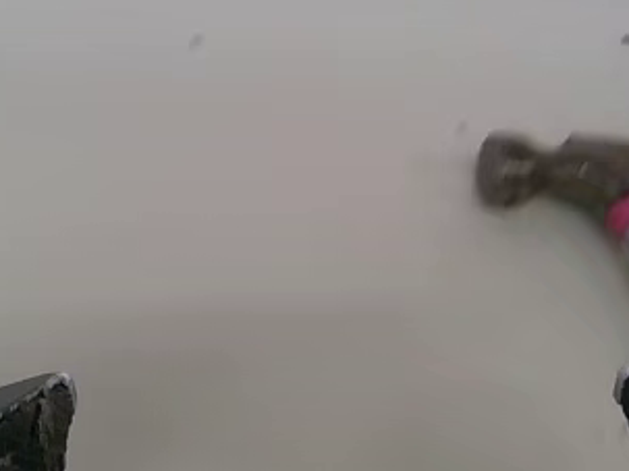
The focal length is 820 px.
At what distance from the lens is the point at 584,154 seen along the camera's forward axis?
0.213 meters

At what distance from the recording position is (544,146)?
21.6 centimetres

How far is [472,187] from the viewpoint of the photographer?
0.210m

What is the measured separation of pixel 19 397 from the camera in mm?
84

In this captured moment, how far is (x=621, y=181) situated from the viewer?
0.210 metres

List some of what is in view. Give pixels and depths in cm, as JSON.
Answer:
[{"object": "hammer", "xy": [609, 181], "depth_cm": 21.0}]

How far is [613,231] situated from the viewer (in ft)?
0.675
